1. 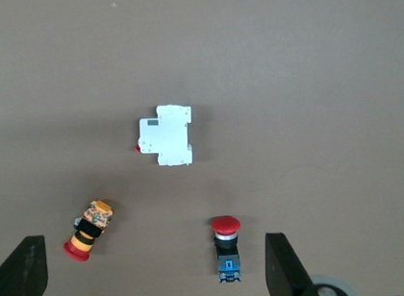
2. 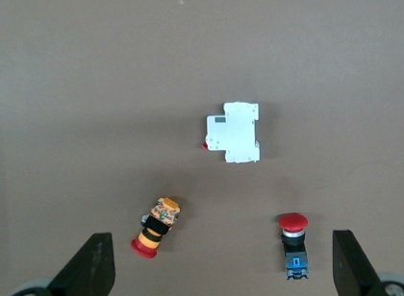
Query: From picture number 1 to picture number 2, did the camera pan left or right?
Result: Left
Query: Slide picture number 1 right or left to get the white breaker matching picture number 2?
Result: Right
